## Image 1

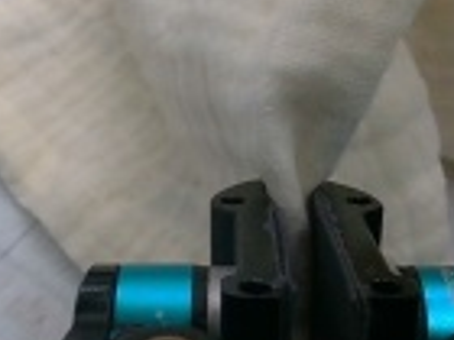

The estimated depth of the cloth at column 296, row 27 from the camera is 9.5 cm.
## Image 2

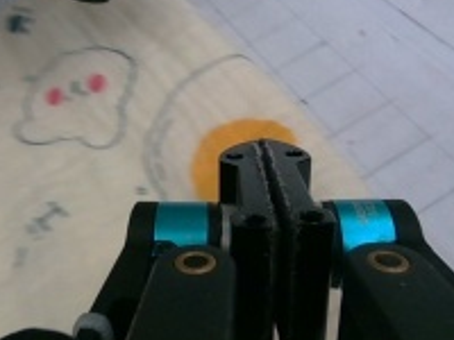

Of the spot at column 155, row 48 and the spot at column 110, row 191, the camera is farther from the spot at column 155, row 48.
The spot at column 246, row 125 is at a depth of 17.7 cm.
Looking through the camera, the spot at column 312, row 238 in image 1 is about 9.4 cm away.
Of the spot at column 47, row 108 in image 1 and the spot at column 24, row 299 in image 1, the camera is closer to the spot at column 24, row 299 in image 1.
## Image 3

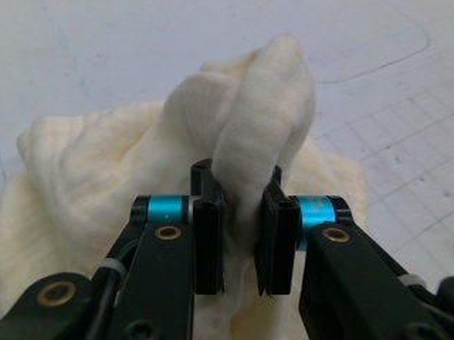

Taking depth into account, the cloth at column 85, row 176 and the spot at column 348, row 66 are 20.0 cm apart.
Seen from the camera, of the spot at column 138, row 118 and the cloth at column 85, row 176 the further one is the spot at column 138, row 118.
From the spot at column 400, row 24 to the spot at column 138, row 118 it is 25.1 cm.
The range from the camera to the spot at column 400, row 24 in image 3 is 27.8 cm.
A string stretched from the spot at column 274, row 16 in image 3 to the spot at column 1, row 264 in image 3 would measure 25.2 cm.
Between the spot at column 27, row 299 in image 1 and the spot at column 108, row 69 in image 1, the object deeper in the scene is the spot at column 108, row 69 in image 1.
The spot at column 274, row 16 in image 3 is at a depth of 25.7 cm.
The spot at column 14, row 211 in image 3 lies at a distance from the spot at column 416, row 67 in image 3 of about 28.2 cm.
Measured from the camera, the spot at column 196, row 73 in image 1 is 11.7 cm away.
